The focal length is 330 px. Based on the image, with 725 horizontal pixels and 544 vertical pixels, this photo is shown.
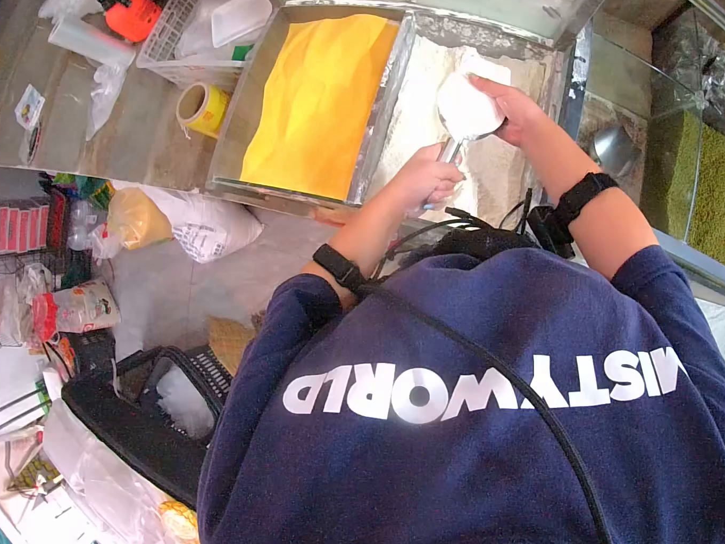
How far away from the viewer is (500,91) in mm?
326

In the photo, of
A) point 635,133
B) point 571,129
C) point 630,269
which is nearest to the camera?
point 630,269

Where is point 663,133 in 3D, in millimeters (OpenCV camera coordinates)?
(697, -351, 477)

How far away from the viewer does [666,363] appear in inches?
5.09

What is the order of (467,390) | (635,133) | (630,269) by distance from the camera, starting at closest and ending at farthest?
1. (467,390)
2. (630,269)
3. (635,133)

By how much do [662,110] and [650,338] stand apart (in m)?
0.768

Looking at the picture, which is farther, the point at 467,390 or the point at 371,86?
the point at 371,86

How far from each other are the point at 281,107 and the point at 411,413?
0.675 m

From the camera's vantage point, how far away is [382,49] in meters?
0.541

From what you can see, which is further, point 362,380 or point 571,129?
point 571,129

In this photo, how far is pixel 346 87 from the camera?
584 mm

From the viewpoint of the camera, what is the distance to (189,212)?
1244 millimetres

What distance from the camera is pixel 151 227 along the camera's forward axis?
4.163 ft

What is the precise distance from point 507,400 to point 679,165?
708mm

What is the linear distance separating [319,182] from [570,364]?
54.1 cm

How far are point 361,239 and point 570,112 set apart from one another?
405 millimetres

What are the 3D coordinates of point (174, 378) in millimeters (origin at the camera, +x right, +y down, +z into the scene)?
(-868, 458, 1243)

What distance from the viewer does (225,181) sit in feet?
1.902

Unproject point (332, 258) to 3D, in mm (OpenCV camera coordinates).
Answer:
(-33, -14, 351)

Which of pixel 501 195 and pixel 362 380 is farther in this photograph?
pixel 501 195

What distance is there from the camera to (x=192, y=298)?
5.129 ft

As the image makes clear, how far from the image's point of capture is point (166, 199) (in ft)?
4.030

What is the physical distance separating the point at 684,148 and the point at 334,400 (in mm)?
797
